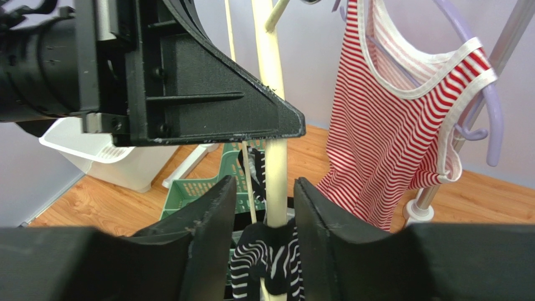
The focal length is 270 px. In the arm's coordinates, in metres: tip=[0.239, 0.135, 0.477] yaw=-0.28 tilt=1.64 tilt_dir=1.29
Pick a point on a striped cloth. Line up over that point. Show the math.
Striped cloth: pixel (264, 258)
Going straight down, the gripper lands at: (262, 180)
Offset right in the picture ≈ -0.002 m
Offset up in the picture ≈ -0.031 m
Picture right, in the arm's axes = (cos(yaw), sin(yaw)) = (cos(-0.28), sin(-0.28)) = (0.961, -0.276)
Picture up, in the arm's axes = (-sin(yaw), cos(yaw)) = (0.276, 0.961)
Move = offset right * picture right + offset up * picture up = -0.002 * (0.961, -0.276) + (-0.031) * (0.276, 0.961) = (-0.010, -0.029) m
Goal = tip + move = (0.239, 0.135) + (-0.010, -0.029) = (0.229, 0.106) m
Distance to move = sqrt((-0.010)^2 + (-0.029)^2) = 0.031 m
Lined up already (within 0.02 m)? 0.031 >= 0.02, so no
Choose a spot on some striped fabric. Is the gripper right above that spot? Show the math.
Striped fabric: pixel (400, 105)
Going straight down, the gripper lands at: (262, 180)
Offset right in the picture ≈ 0.188 m
Offset up in the picture ≈ 0.229 m
Picture right, in the arm's axes = (cos(yaw), sin(yaw)) = (cos(-0.28), sin(-0.28)) = (0.961, -0.276)
Picture up, in the arm's axes = (-sin(yaw), cos(yaw)) = (0.276, 0.961)
Move = offset right * picture right + offset up * picture up = 0.188 * (0.961, -0.276) + 0.229 * (0.276, 0.961) = (0.244, 0.168) m
Goal = tip + move = (0.239, 0.135) + (0.244, 0.168) = (0.483, 0.303) m
Distance to move = sqrt(0.244^2 + 0.168^2) = 0.296 m
Lined up (within 0.02 m)? 0.296 >= 0.02, so no
